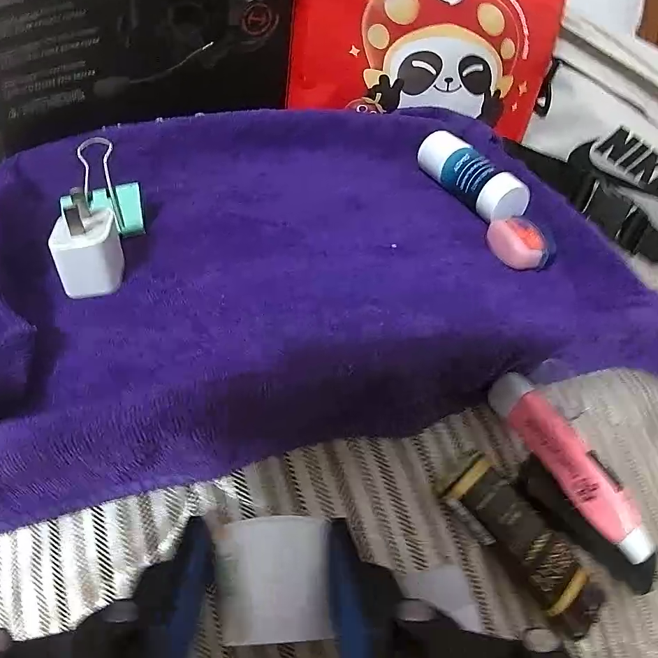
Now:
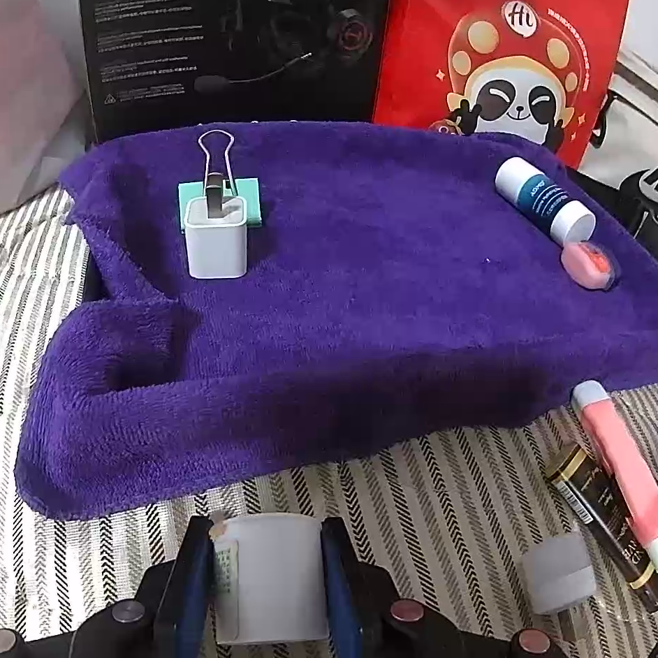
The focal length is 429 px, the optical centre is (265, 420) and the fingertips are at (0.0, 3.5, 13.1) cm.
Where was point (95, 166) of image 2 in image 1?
out of view
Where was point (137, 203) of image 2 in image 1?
[20, 224]
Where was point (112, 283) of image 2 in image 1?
out of view
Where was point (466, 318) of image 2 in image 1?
[354, 312]
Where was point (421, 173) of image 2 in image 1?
[330, 156]
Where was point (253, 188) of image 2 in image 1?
[133, 195]
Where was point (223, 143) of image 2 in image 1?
[101, 153]
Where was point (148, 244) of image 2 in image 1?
[30, 265]
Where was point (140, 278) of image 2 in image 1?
[4, 308]
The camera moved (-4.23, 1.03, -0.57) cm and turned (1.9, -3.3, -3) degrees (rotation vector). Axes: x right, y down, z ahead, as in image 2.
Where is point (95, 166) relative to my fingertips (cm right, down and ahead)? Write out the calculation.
Same point in image 1: out of view, so can't triangulate
Depth by eye: about 19.3 cm
Right of the camera: about -9.4 cm
Down from the camera: about -14.0 cm
Offset = (right, down, depth) - fingertips = (-9.4, -14.0, 19.3) - (0.0, 3.5, 13.1) = (-9.4, -17.5, 6.2) cm
Between the fingers? no
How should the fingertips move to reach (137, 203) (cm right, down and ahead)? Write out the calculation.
Same point in image 1: (20, 224)
Lens distortion: too large to triangulate
Depth by eye: about 19.4 cm
Right of the camera: about -6.6 cm
Down from the camera: about -11.2 cm
Offset = (right, down, depth) - fingertips = (-6.6, -11.2, 19.4) - (0.0, 3.5, 13.1) = (-6.6, -14.7, 6.3) cm
Between the fingers? no
